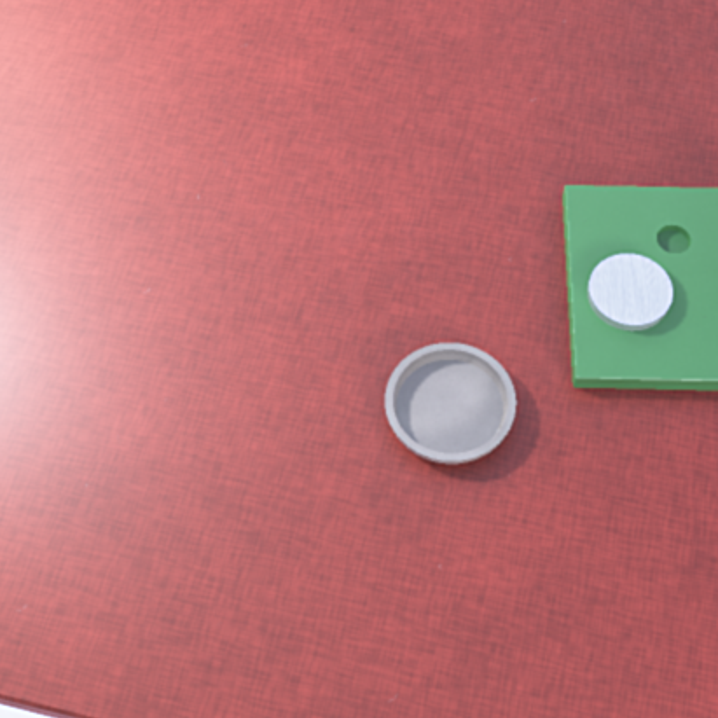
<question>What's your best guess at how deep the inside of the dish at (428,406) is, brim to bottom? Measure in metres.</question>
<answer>0.008 meters</answer>
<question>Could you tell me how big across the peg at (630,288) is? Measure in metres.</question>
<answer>0.044 meters</answer>
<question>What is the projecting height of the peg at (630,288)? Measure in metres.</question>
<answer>0.006 meters</answer>
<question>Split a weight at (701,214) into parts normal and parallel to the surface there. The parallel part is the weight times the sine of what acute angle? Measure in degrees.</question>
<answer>0°</answer>
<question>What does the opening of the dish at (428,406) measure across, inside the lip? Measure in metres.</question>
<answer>0.059 meters</answer>
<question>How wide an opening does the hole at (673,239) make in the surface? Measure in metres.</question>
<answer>0.019 meters</answer>
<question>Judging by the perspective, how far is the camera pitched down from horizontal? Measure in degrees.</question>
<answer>62°</answer>
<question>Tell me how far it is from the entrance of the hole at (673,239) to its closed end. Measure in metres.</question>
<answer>0.005 meters</answer>
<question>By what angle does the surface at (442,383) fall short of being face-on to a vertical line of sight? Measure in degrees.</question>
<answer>0°</answer>
